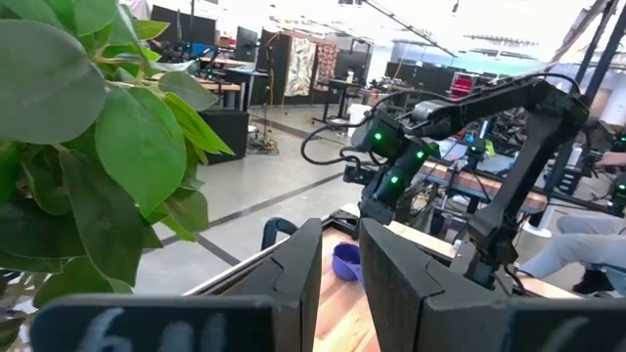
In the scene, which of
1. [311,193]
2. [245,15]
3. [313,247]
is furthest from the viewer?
[245,15]

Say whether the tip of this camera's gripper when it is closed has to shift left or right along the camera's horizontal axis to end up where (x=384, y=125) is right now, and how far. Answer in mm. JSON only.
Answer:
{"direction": "right", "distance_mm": 103}

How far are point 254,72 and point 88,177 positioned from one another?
15.001 feet

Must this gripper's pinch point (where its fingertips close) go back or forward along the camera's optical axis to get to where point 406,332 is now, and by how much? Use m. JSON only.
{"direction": "back", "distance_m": 0.043}

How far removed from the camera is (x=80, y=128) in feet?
0.269

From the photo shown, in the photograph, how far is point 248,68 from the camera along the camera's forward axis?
4508 mm

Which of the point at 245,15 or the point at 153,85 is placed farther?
the point at 245,15

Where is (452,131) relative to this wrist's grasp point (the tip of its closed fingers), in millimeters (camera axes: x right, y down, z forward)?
(219, -98, 417)

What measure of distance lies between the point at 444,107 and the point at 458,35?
5.116 meters

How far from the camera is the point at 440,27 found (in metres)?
4.846

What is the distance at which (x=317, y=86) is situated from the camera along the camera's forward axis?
597.7cm

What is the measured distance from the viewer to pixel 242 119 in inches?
153.65

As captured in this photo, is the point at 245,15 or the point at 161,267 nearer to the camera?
the point at 161,267

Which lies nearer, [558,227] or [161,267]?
[161,267]

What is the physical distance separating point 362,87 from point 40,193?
576.1cm

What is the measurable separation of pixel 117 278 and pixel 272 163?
4.083 metres

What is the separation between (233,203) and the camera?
2856 millimetres

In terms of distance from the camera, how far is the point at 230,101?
170.35 inches

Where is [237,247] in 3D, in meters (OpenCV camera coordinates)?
(-0.545, 0.485, 2.220)

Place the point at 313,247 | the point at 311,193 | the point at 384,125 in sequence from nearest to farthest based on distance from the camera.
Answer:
the point at 313,247 < the point at 384,125 < the point at 311,193

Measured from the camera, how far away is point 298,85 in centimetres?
543.7

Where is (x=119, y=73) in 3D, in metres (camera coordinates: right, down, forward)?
(-0.083, -0.045, 0.133)

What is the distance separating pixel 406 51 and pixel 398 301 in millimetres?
5732

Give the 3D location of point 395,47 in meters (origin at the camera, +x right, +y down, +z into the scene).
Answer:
(1.338, -2.177, 5.230)

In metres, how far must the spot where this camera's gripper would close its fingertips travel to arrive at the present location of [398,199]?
0.465

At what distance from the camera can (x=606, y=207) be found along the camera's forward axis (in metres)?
1.465

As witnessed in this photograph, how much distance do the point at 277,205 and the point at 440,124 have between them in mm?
2565
